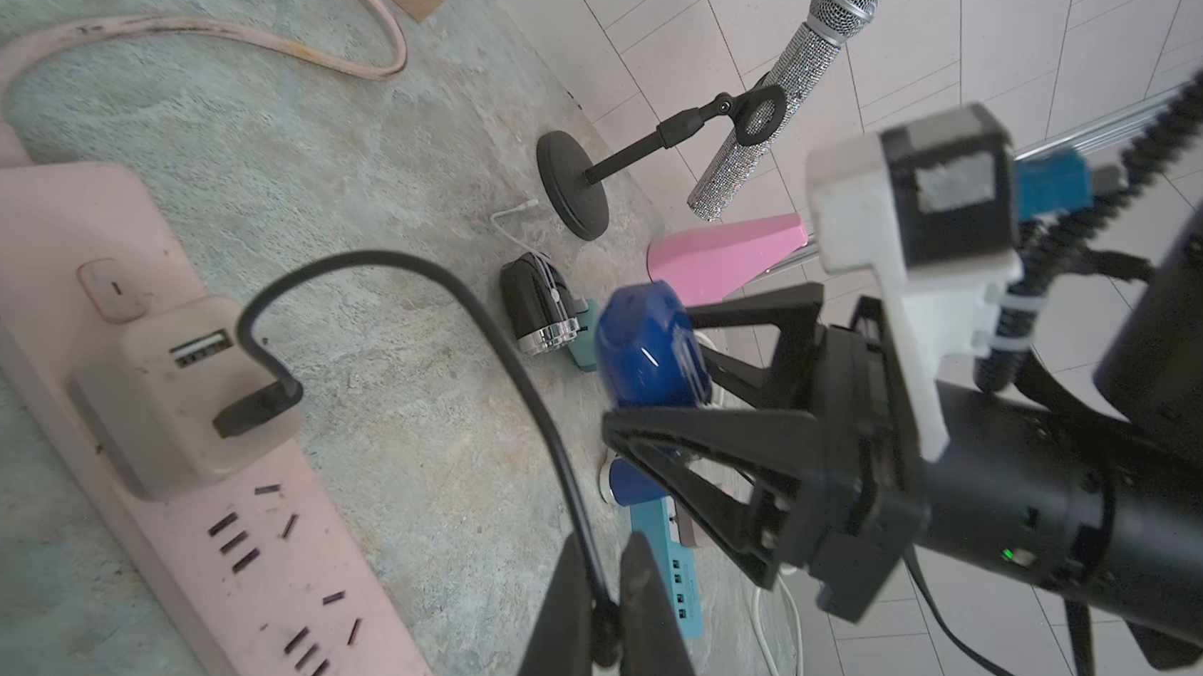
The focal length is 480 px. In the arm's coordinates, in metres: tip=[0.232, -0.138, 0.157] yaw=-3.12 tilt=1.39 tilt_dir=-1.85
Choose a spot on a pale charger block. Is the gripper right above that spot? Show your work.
Pale charger block: pixel (182, 392)
Where the gripper would land: (234, 627)
Error right in the picture ≈ -0.051 m
Error up in the picture ≈ 0.044 m
Picture right, in the arm's axes = (cos(yaw), sin(yaw)) = (cos(-3.12), sin(-3.12)) = (-1.000, -0.022)
Picture up, in the arm's axes = (-sin(yaw), cos(yaw)) = (0.022, -1.000)
Move = error right × picture right + error up × picture up = -0.051 × (-1.000, -0.022) + 0.044 × (0.022, -1.000) = (0.052, -0.043) m
New position = tip + move = (0.232, -0.138) + (0.052, -0.043) = (0.284, -0.181) m
Length of the move = √(0.052² + (-0.043)²) = 0.067 m
Lined up (within 0.02 m)? 0.067 ≥ 0.02, so no
